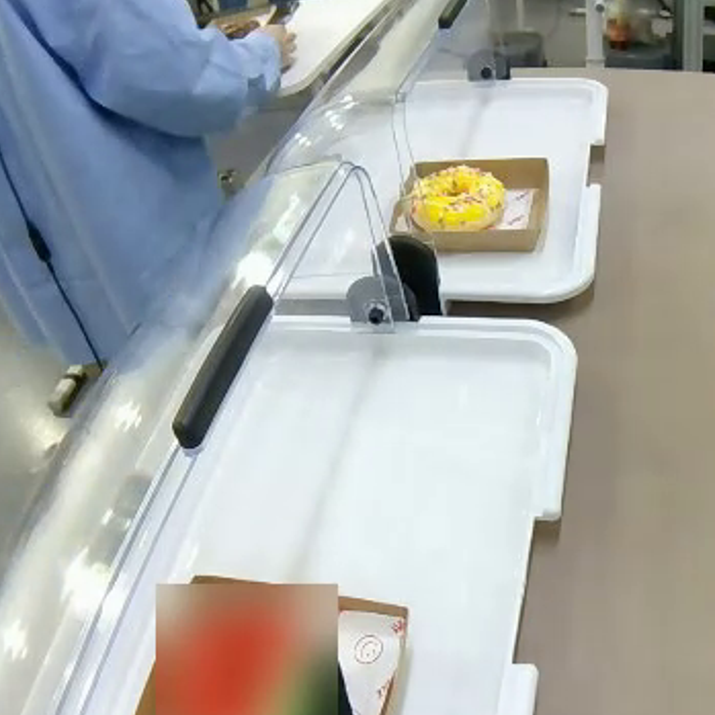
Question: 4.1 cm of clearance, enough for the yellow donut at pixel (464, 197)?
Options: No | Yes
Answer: No

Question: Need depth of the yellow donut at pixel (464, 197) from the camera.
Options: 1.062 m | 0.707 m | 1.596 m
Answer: 0.707 m

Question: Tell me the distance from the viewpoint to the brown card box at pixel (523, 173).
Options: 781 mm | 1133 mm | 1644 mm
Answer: 781 mm

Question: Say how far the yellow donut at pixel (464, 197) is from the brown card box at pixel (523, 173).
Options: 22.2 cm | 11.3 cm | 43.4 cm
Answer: 11.3 cm

